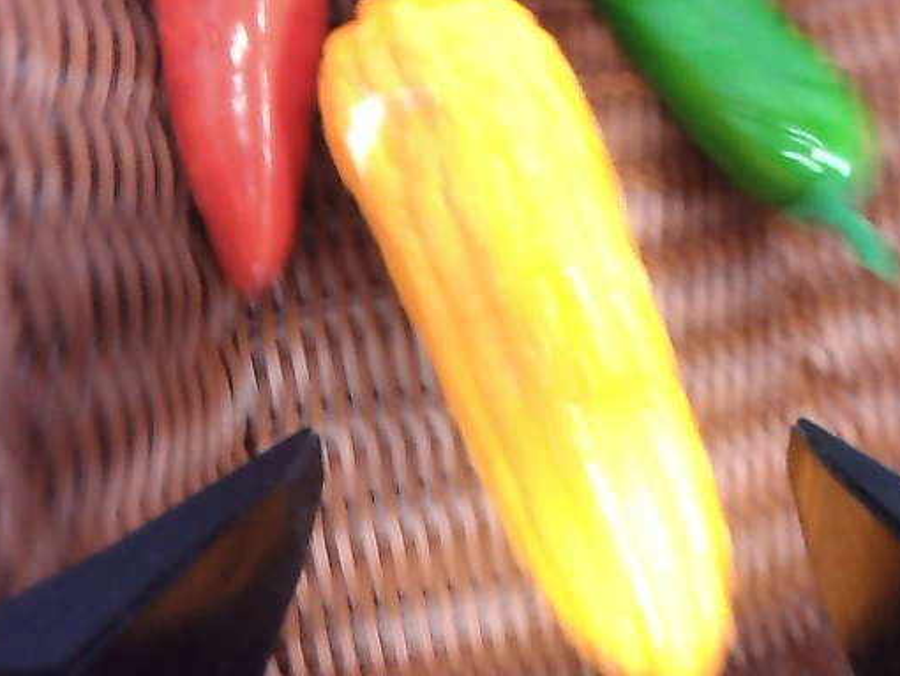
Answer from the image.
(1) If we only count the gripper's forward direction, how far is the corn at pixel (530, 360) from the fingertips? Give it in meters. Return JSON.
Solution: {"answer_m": 0.019}
